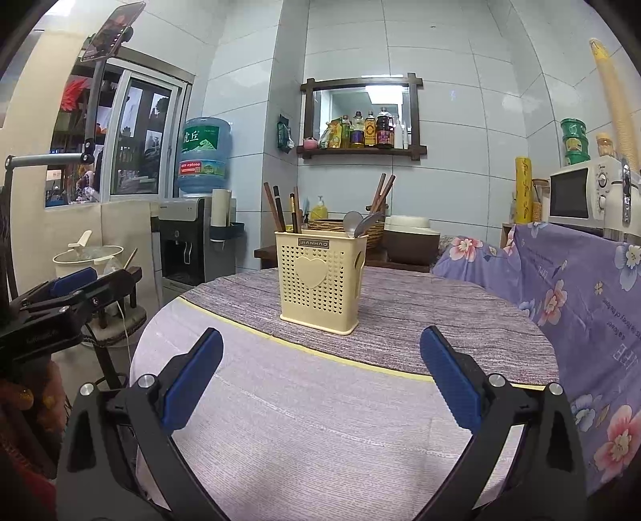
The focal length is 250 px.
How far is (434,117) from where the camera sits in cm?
117.0

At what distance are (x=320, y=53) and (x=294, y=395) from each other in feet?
6.288

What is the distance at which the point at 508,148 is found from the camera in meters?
1.042

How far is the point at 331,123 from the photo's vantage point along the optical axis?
51.68 inches

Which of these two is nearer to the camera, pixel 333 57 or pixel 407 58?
pixel 407 58

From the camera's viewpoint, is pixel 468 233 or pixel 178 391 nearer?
pixel 178 391

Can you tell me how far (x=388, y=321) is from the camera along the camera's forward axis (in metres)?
0.423

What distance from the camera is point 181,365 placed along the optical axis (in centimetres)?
7.4

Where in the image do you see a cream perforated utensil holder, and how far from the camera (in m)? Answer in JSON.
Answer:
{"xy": [321, 287], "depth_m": 0.383}

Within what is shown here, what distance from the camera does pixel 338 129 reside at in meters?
1.292

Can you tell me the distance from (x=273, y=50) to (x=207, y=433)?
5.179 ft

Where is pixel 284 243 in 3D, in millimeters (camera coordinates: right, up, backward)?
(-59, 25, -394)

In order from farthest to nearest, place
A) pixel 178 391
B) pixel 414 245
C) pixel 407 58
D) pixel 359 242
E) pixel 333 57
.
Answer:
pixel 333 57
pixel 407 58
pixel 414 245
pixel 359 242
pixel 178 391

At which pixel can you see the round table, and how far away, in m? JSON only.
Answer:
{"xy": [321, 421], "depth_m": 0.200}

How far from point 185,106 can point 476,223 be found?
1.835 meters

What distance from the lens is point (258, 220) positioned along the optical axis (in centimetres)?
119.2

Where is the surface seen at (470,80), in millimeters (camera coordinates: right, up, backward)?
(936, 1112, -1022)

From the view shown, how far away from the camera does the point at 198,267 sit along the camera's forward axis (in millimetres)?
1038

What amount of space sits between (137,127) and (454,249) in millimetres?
1653
